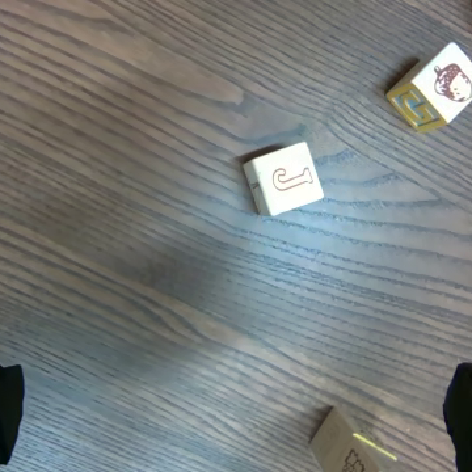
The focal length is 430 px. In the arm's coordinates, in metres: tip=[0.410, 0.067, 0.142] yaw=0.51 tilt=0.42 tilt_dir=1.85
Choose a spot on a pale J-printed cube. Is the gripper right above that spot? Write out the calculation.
Pale J-printed cube: at (282, 180)
Going straight down, the gripper lands at: (189, 284)
Gap right in the picture ≈ 0.045 m
Gap up in the picture ≈ 0.057 m
Picture right, in the arm's axes = (cos(yaw), sin(yaw)) = (cos(0.51), sin(0.51)) = (0.873, 0.488)
Picture up, in the arm's axes = (-sin(yaw), cos(yaw)) = (-0.488, 0.873)
Move = gap right · picture right + gap up · picture up = 0.045 · (0.873, 0.488) + 0.057 · (-0.488, 0.873) = (0.011, 0.072) m
New position = tip + move = (0.410, 0.067) + (0.011, 0.072) = (0.421, 0.139) m
Length of the move = √(0.011² + 0.072²) = 0.073 m
Lined up (within 0.02 m)? 0.073 ≥ 0.02, so no
